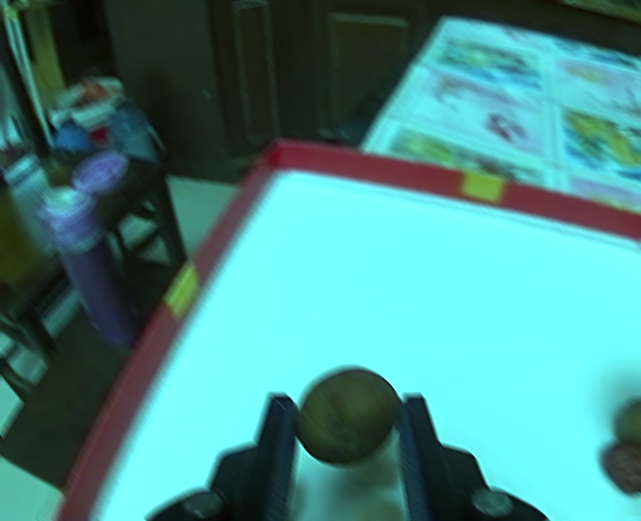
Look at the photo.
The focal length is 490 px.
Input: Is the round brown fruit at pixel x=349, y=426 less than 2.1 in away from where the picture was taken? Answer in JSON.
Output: {"answer": false}
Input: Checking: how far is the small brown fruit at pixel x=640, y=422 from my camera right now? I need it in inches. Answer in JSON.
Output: {"answer_in": 6.8}
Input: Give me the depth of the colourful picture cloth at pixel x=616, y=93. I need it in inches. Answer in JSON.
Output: {"answer_in": 19.6}
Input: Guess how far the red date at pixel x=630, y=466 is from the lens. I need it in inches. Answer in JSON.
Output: {"answer_in": 6.4}
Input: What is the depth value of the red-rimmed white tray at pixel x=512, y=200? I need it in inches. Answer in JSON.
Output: {"answer_in": 11.5}
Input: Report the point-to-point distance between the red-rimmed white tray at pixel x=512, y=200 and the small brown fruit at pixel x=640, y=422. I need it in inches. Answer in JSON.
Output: {"answer_in": 6.4}
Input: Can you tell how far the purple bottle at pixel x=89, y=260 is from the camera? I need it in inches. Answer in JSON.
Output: {"answer_in": 19.7}
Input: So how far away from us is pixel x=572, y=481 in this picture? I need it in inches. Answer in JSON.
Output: {"answer_in": 6.8}
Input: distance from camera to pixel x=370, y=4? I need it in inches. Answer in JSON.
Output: {"answer_in": 50.4}
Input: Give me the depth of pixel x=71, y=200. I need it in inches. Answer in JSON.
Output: {"answer_in": 18.3}
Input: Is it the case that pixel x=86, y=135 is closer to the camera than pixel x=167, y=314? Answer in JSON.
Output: {"answer": false}
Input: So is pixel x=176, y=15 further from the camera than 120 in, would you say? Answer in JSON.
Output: {"answer": false}
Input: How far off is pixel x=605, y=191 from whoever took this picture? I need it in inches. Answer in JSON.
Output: {"answer_in": 13.5}
